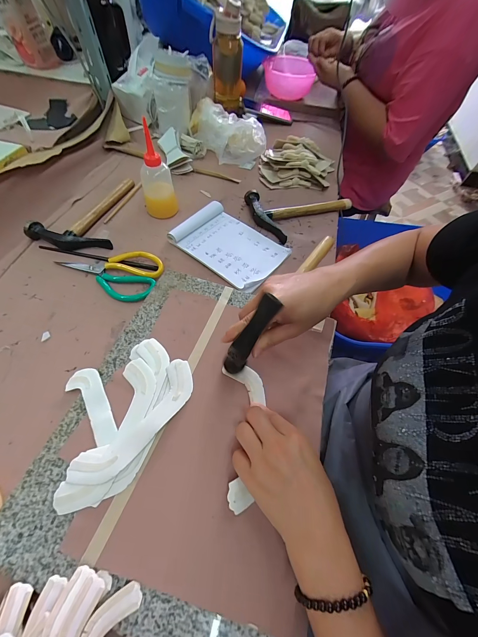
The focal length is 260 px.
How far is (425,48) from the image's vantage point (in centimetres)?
63.6

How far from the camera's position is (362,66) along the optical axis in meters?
0.766

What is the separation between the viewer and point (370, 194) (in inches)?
39.92

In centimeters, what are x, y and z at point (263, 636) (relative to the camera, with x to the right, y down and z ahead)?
(2.1, 28.1, 23.0)

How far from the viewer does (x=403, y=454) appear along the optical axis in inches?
8.10

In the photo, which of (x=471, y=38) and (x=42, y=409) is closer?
(x=42, y=409)

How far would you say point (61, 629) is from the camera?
8.09 inches

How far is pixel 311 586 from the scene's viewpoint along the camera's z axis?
205mm

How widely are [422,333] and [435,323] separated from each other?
0.56 inches

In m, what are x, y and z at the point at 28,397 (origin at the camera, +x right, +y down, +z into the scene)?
(-0.281, 0.105, 0.349)

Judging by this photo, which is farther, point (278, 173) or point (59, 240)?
point (278, 173)

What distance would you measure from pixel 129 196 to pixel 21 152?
0.199 metres

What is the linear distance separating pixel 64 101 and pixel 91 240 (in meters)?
0.496

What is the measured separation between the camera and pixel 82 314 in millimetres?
420

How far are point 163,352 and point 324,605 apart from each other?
0.954 ft

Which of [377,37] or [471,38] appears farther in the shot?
[377,37]

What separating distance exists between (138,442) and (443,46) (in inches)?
41.53

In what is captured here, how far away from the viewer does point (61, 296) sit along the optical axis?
43.5cm

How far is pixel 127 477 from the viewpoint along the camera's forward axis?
0.281 m

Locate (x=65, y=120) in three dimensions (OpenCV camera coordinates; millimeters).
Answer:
(-446, -509, 668)

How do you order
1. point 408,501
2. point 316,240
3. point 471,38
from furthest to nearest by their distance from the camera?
point 471,38 → point 316,240 → point 408,501

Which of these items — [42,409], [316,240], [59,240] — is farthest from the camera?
[316,240]

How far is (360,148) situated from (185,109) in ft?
1.827
